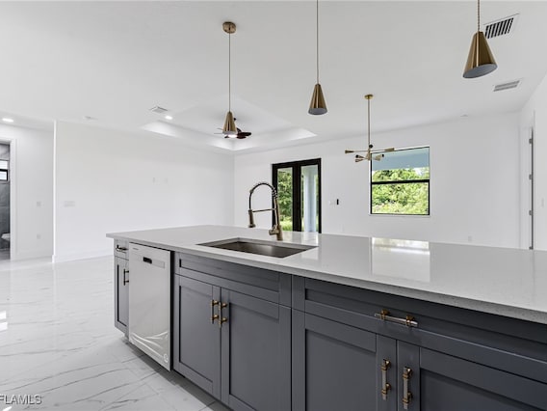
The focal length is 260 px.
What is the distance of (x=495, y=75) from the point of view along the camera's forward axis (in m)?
3.11

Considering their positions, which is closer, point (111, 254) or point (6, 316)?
point (6, 316)

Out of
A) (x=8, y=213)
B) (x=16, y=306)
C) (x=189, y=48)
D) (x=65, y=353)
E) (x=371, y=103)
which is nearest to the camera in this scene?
(x=65, y=353)

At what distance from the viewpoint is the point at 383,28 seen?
7.55 feet

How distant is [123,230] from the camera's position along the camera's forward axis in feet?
20.5

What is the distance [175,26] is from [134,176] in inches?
189

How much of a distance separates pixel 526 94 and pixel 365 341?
4726 millimetres

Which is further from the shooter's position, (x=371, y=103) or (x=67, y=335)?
(x=371, y=103)

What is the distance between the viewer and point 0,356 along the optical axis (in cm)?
215

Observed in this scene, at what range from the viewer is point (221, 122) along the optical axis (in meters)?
6.00

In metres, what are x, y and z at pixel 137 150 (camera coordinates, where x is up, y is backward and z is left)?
(1.30, -6.45, 3.24)

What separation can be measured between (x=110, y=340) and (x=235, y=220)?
637cm

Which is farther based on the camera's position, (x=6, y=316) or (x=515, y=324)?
(x=6, y=316)

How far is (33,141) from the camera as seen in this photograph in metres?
6.05

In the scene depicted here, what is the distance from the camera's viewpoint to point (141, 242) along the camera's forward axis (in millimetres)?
1986

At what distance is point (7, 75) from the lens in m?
3.39

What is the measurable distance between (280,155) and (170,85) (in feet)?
14.5

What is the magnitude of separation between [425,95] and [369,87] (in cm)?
94

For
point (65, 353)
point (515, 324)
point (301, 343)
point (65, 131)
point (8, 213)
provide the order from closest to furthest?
1. point (515, 324)
2. point (301, 343)
3. point (65, 353)
4. point (65, 131)
5. point (8, 213)

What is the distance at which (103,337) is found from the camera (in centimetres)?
244

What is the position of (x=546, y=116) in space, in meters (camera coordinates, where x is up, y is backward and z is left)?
(1.05, -2.99, -3.20)

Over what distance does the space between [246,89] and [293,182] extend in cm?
415

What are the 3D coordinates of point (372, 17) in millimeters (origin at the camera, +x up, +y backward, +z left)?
(1559, -2173, -824)
